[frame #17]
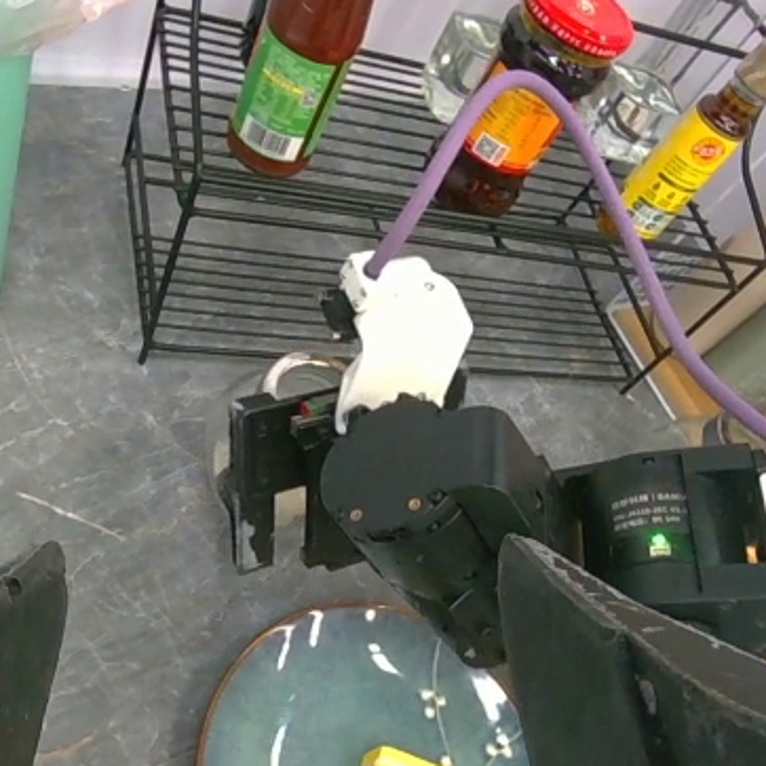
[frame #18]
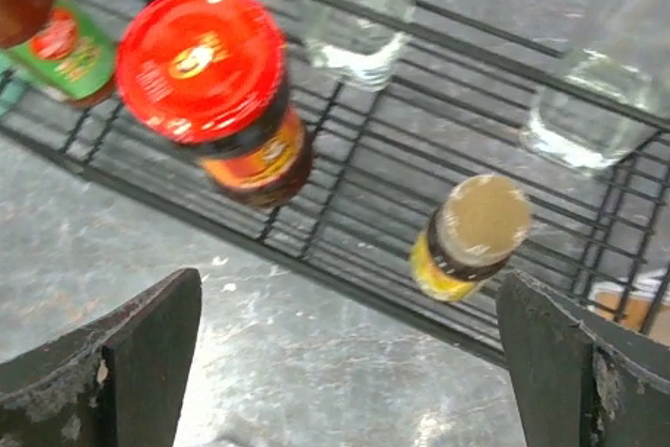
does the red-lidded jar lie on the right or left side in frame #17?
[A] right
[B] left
[A] right
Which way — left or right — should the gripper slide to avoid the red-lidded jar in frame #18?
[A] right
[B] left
[A] right
